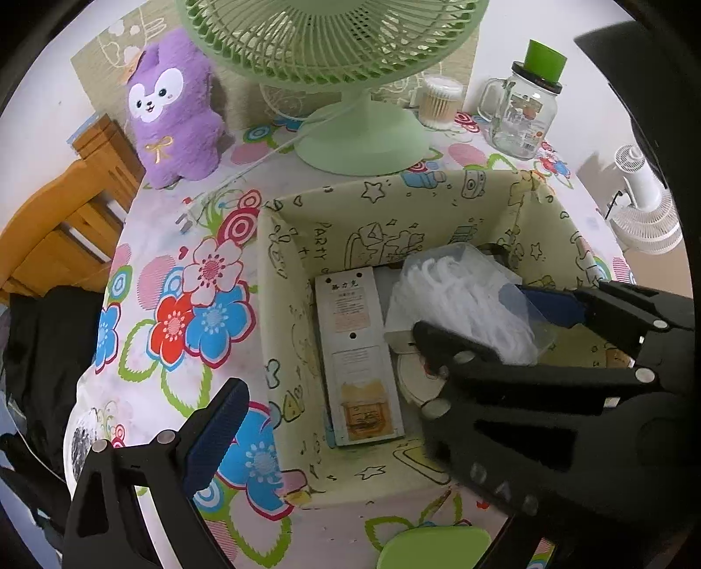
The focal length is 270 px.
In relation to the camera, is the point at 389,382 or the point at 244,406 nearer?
the point at 244,406

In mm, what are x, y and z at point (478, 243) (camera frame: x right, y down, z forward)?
(105, -52, 203)

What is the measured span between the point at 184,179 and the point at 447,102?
0.377 m

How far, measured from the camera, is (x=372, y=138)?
27.1 cm

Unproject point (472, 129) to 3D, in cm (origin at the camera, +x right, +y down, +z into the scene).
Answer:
(18.3, -27.1, 31.9)

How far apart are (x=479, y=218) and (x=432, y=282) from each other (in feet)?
0.242

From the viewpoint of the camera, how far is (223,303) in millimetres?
219

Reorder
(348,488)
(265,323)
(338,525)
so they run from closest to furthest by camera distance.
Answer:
(348,488) → (265,323) → (338,525)

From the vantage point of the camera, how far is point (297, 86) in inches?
6.40

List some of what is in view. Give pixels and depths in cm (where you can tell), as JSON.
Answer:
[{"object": "cotton swab tub", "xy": [438, 101], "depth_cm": 27.1}, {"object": "wooden chair", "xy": [66, 210]}, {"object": "floss box", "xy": [460, 298], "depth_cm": 13.6}, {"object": "flat white card package", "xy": [359, 355], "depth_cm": 17.2}, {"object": "purple plush", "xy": [175, 110], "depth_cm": 19.6}, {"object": "green desk fan", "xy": [351, 88], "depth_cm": 17.2}]

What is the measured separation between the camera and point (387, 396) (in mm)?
160

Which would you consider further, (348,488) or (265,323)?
(265,323)

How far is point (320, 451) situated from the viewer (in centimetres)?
11.7

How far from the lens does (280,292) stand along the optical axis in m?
0.121

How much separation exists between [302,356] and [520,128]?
37.7cm

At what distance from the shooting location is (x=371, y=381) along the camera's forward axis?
0.541 feet

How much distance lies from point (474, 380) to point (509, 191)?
145mm

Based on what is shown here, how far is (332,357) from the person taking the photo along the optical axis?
0.565ft
